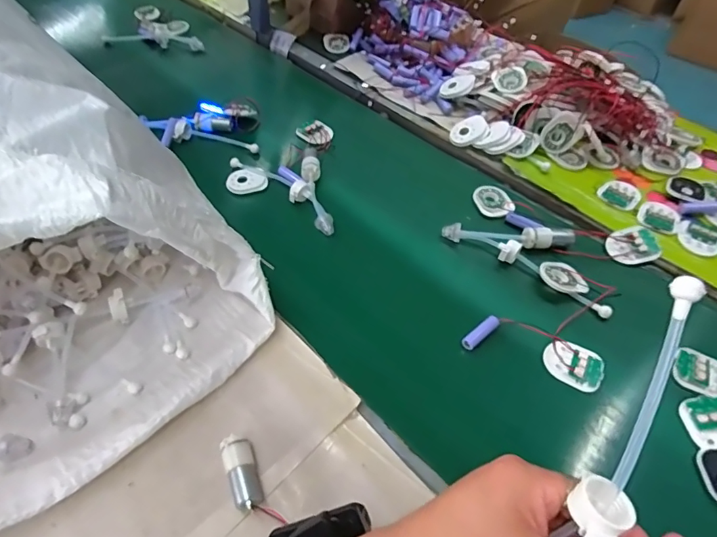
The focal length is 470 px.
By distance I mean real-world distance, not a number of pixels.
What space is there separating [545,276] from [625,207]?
7.67 inches

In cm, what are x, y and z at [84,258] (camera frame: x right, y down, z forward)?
(-30.8, -1.1, 51.0)

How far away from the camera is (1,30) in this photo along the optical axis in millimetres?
449

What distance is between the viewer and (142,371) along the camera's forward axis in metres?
0.485

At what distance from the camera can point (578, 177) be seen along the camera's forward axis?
71.4 centimetres

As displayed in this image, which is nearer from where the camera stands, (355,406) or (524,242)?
(355,406)

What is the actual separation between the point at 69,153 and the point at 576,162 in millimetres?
683

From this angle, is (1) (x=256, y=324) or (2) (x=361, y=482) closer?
(2) (x=361, y=482)

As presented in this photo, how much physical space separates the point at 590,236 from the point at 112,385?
2.004 feet

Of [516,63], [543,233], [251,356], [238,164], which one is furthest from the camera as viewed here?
[516,63]

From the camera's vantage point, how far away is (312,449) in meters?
0.439

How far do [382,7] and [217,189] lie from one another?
510mm

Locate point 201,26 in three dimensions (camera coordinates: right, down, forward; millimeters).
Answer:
(-412, -634, 1201)

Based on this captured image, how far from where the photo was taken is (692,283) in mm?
245

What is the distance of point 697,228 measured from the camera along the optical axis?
659mm

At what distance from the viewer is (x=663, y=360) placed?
245 mm

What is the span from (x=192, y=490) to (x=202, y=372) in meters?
0.107

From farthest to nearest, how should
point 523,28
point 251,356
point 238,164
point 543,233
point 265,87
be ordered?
point 523,28, point 265,87, point 238,164, point 543,233, point 251,356

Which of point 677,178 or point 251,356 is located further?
point 677,178

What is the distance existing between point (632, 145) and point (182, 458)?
0.752 metres

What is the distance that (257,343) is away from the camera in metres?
0.482

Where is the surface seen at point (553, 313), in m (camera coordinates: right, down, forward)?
(0.233, 0.054, 0.588)

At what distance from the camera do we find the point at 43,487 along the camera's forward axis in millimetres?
387
